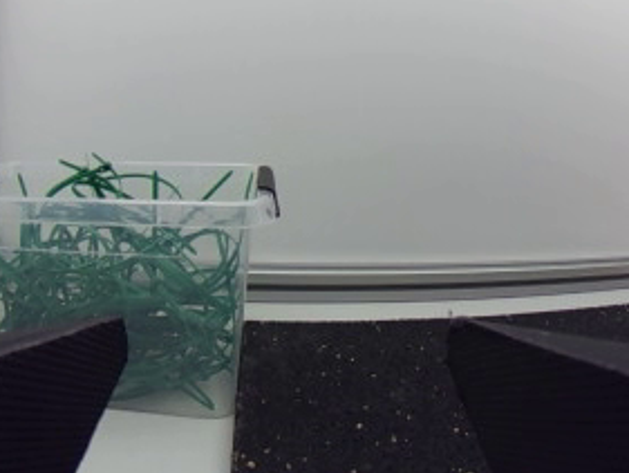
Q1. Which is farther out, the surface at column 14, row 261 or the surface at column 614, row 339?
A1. surface at column 614, row 339

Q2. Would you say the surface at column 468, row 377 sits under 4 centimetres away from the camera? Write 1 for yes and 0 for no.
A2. 0

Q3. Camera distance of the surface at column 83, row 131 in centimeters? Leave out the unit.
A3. 57.8

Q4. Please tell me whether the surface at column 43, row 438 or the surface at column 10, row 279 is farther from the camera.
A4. surface at column 10, row 279

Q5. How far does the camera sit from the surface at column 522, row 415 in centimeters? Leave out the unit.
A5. 8.0

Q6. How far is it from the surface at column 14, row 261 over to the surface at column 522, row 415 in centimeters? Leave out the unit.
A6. 34.4

